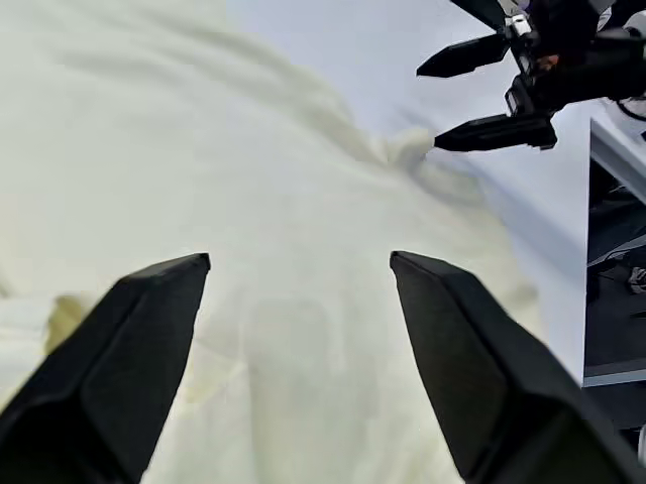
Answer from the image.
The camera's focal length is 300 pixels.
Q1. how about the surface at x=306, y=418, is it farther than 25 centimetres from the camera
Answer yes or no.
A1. No.

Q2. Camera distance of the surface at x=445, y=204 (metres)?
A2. 0.282 metres.

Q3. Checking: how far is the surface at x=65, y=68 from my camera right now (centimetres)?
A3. 20.4 centimetres.

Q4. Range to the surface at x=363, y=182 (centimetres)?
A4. 25.9 centimetres.

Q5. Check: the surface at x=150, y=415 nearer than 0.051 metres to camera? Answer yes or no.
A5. No.

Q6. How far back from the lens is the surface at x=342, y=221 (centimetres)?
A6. 23.2 centimetres.

